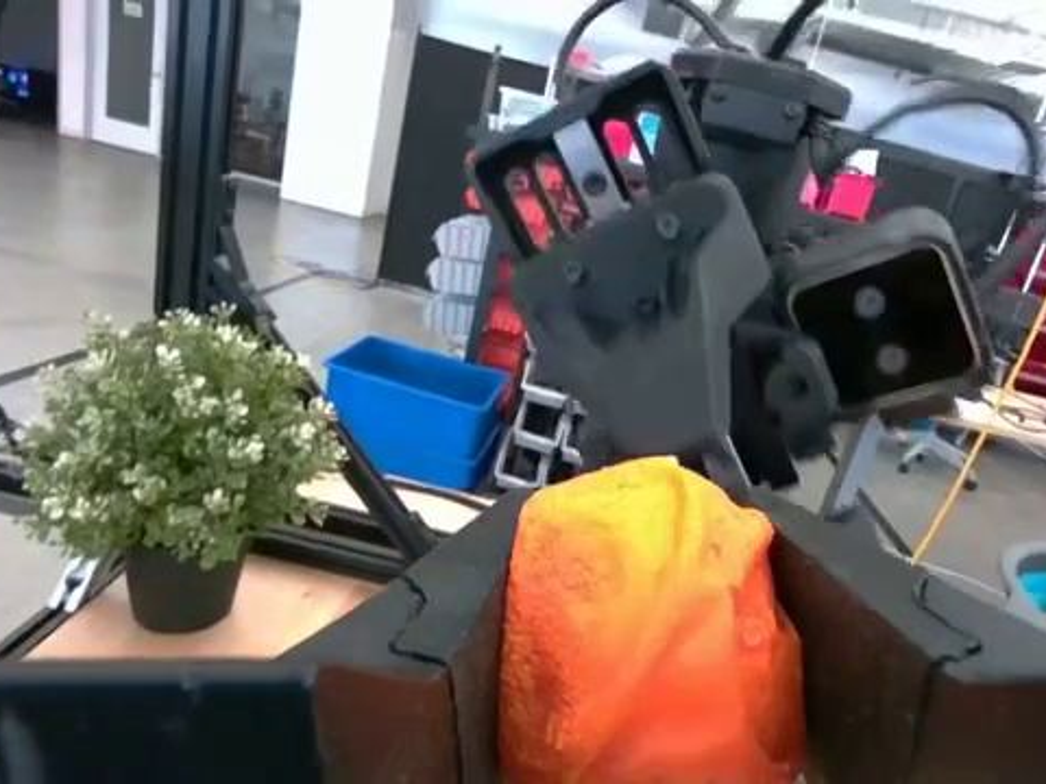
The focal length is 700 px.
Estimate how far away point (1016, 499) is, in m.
3.719
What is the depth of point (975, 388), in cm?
20.2
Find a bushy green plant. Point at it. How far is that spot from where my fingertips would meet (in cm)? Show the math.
Where the fingertips would meet: pixel (633, 515), depth ≈ 10.9 cm
Bushy green plant: pixel (177, 445), depth ≈ 40.3 cm
Ahead = object depth − fingertip depth = 40.3 − 10.9 = 29.4 cm
Right of the fingertips ≈ -23.5 cm
Down from the fingertips ≈ 1.0 cm
Total distance = √(ahead² + right² + down²) = √(29.4² + (-23.5)² + 1.0²) = 37.7 cm
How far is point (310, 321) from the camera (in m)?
3.491
